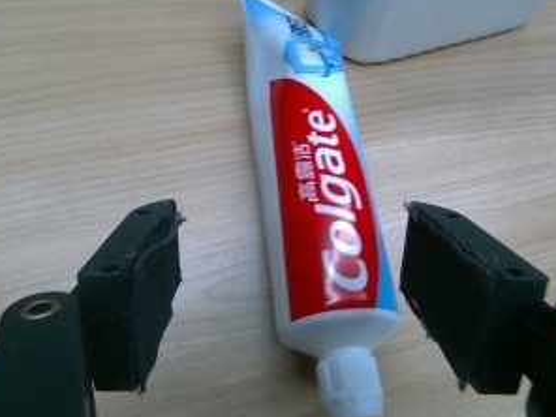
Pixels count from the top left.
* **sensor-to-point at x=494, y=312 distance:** 0.072 meters.
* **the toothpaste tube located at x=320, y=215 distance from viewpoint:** 0.130 meters.
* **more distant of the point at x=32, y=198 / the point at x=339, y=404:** The point at x=32, y=198.
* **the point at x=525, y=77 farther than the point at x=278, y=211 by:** 0.103 meters.
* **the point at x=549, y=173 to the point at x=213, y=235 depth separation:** 0.040 meters.
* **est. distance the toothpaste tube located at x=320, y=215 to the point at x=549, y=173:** 0.140 meters.
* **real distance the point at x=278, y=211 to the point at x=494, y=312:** 0.080 meters.
